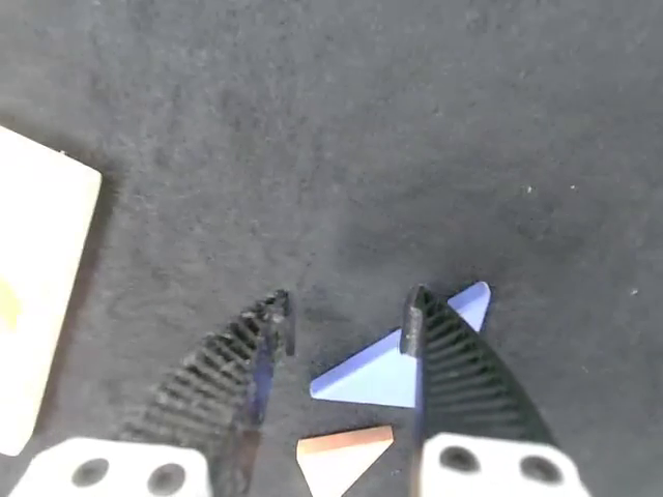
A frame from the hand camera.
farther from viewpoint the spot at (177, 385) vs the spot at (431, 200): The spot at (431, 200)
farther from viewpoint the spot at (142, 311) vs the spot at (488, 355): The spot at (142, 311)
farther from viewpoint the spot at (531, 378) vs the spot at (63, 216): The spot at (531, 378)
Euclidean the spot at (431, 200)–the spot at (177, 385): 8.2 cm
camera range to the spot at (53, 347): 16.0 cm
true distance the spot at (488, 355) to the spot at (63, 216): 12.0 cm
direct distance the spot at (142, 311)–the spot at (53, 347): 3.5 cm
